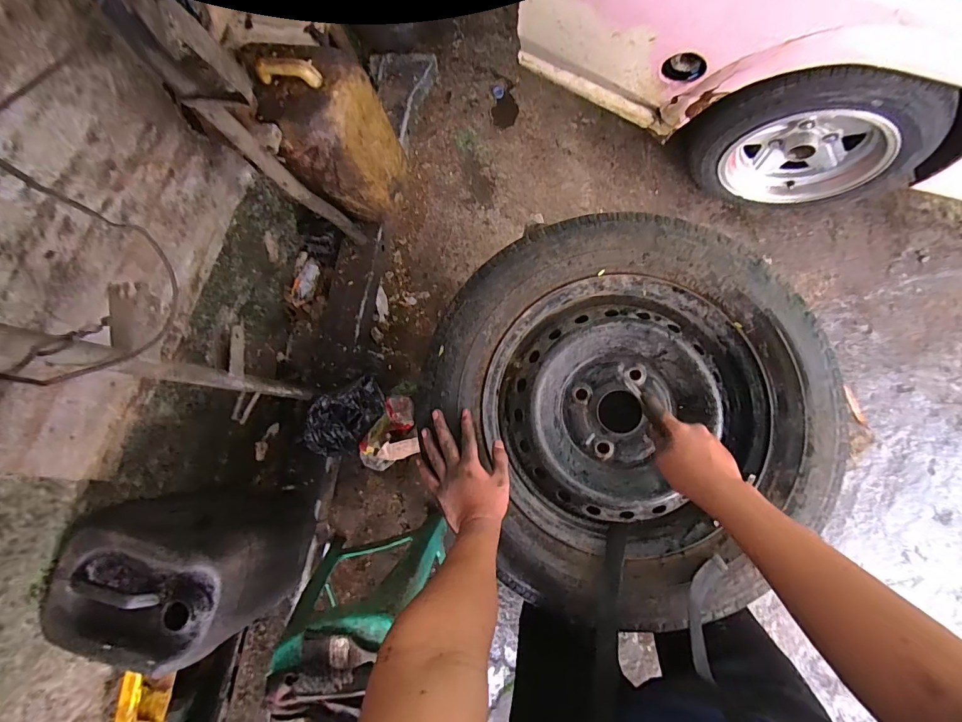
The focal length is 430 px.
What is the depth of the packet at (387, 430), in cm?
122.5
